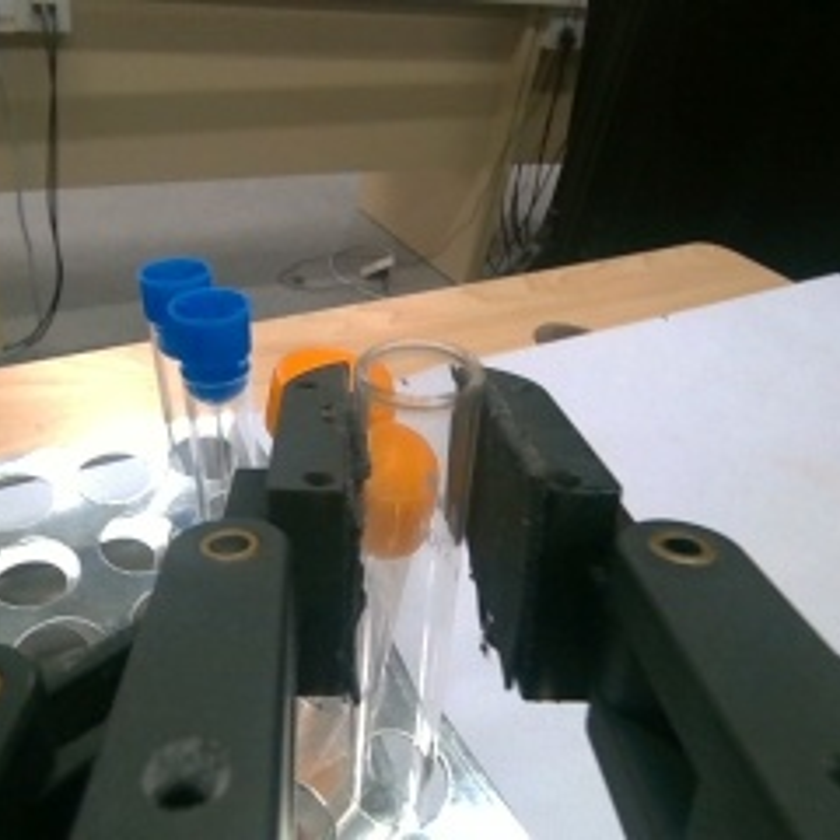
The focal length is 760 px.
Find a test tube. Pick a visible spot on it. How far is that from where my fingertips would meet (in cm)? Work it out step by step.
Where the fingertips would meet: pixel (395, 433), depth: about 11.2 cm
Test tube: pixel (208, 309), depth: about 15.6 cm
Forward = object depth - fingertip depth = 15.6 - 11.2 = 4.4 cm
Right of the fingertips: about -3.4 cm
Down from the fingertips: about -2.4 cm
Distance = sqrt(forward^2 + right^2 + down^2) = sqrt(4.4^2 + (-3.4)^2 + (-2.4)^2) = 6.1 cm
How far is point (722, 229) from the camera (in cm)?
131.4
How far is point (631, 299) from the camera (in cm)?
52.3
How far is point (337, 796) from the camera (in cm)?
11.2
